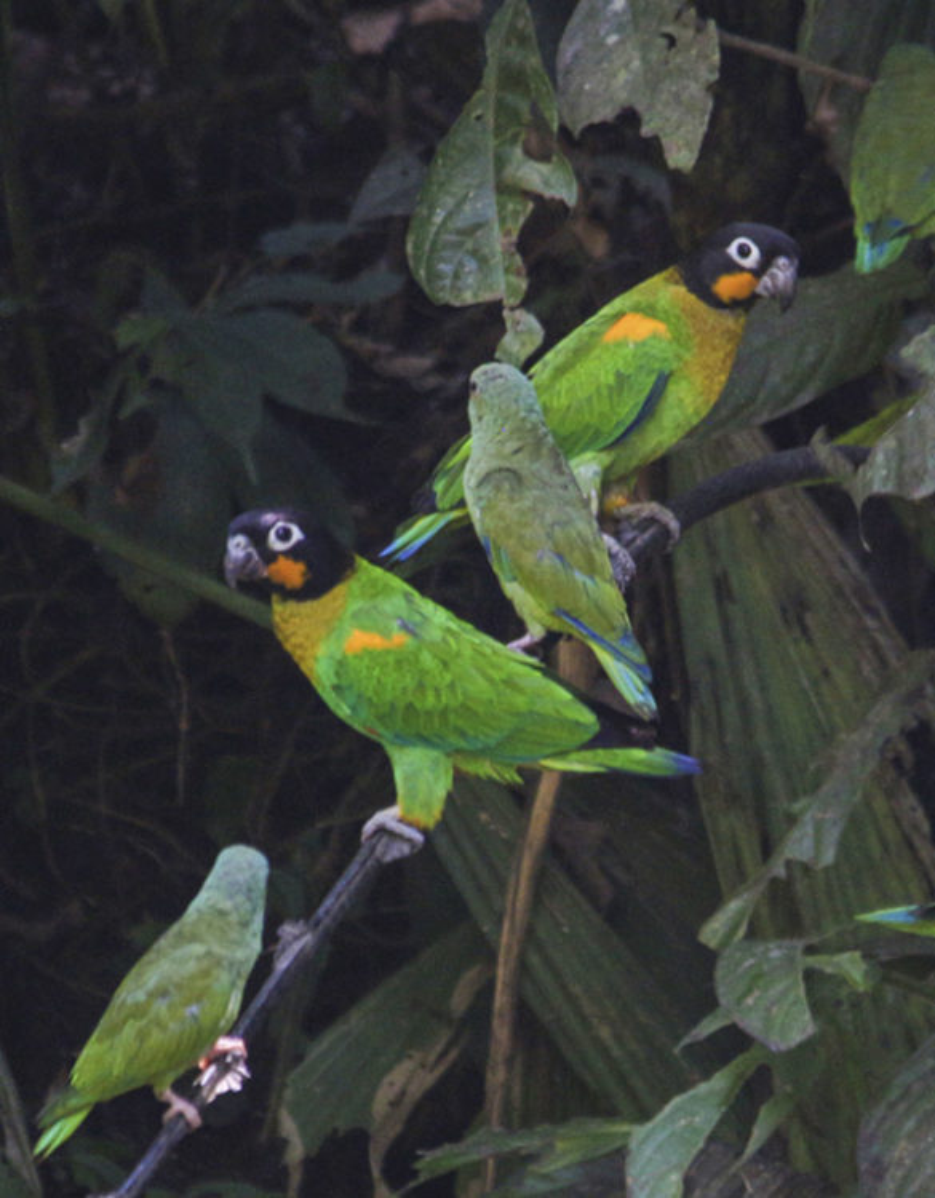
The straight-line distance between the green leaf at [804, 353] and the drooping leaf at [382, 1040] is 41 cm.
The range from the camera to the green leaf at [804, 353] is 111 cm.
The depth of the drooping leaf at [382, 1040] is 121 cm.
